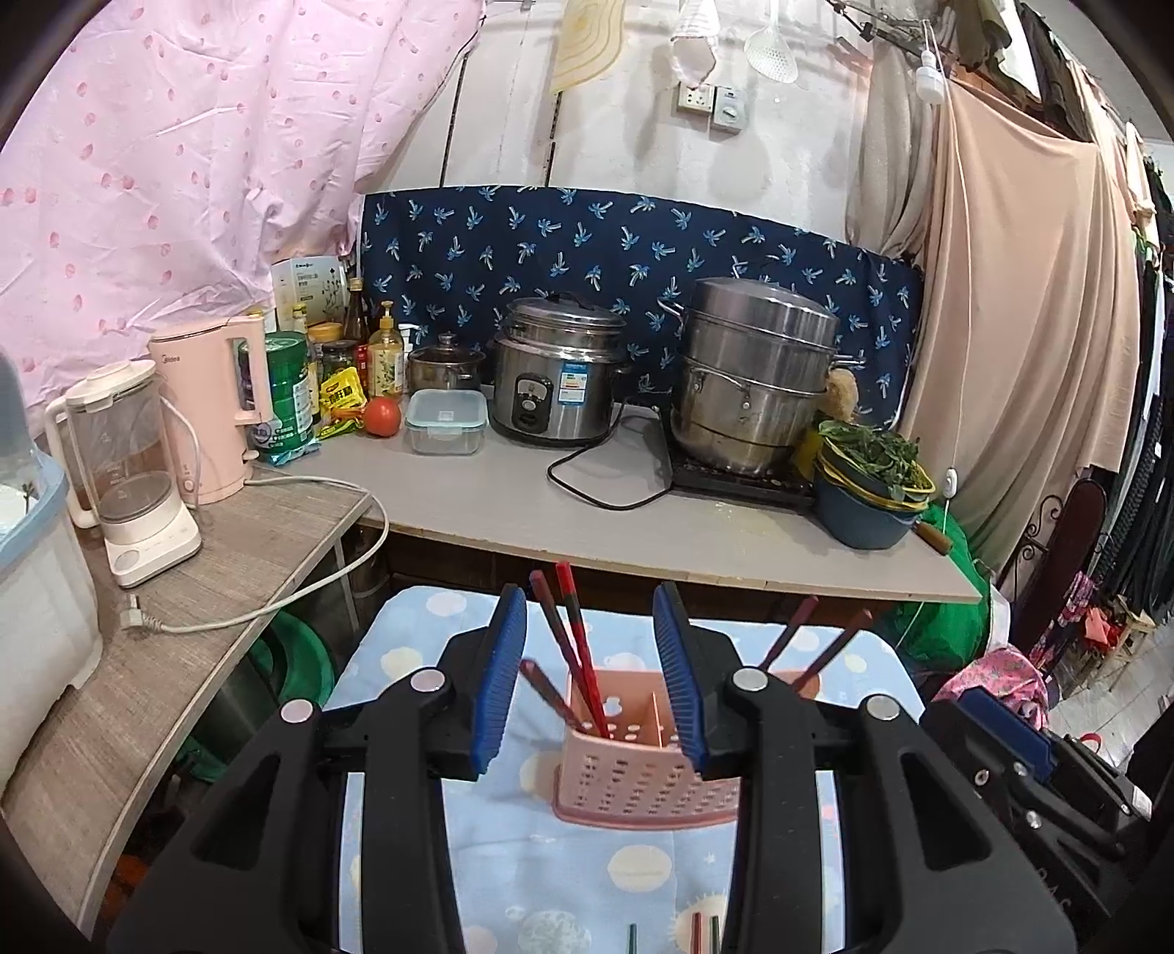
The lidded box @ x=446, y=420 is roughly 0.148 m across.
